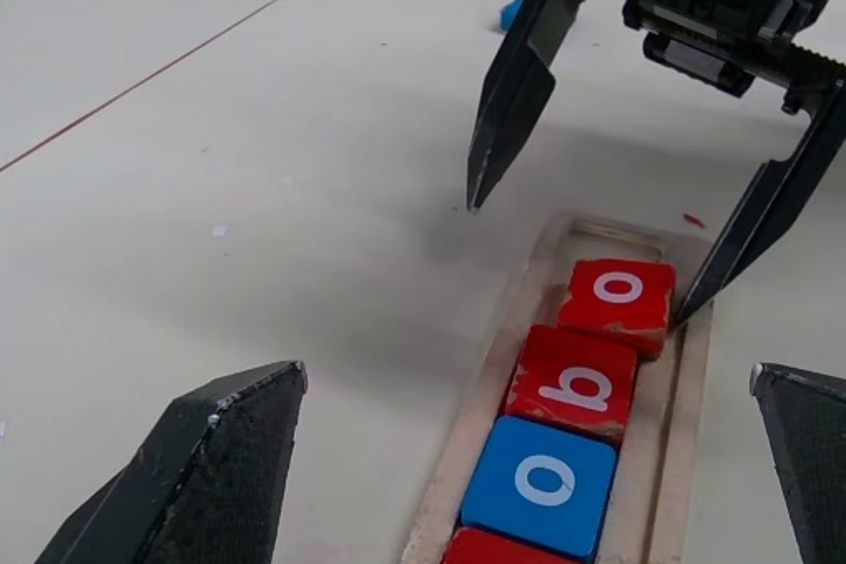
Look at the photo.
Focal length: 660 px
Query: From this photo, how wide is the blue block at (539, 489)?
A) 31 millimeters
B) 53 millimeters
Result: A) 31 millimeters
